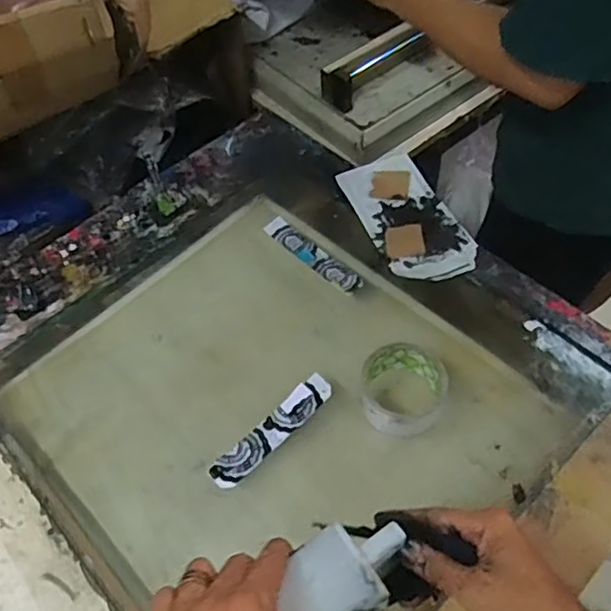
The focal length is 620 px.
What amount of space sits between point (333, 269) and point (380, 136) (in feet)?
0.91

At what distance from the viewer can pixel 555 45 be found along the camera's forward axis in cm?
73.3

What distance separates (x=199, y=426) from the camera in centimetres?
70.7

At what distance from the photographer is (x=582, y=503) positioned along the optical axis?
1.973 ft

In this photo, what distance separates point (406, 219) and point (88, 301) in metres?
0.41

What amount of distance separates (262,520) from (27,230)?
65.9 cm

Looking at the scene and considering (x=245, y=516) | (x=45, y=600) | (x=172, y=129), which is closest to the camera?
(x=45, y=600)

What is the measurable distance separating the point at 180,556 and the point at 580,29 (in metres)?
0.71

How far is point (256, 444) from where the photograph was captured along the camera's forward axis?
652mm

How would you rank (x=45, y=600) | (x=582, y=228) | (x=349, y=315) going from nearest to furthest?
(x=45, y=600) → (x=349, y=315) → (x=582, y=228)

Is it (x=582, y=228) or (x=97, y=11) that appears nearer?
(x=97, y=11)

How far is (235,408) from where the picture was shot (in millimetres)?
719

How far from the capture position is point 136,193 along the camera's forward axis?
84.9 centimetres

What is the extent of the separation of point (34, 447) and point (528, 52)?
0.76 meters

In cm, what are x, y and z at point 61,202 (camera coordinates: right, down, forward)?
(-41.5, -17.5, 105.6)

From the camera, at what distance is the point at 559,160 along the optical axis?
0.81 m

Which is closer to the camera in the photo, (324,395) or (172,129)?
(324,395)

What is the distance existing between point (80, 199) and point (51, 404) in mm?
475

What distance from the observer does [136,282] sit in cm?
77.6

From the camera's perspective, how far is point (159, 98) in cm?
91.9

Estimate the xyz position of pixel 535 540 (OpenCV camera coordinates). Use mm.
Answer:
(217, 222, 584)

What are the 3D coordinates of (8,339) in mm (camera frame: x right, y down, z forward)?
(-352, 40, 734)

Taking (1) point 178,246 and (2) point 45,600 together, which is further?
(1) point 178,246
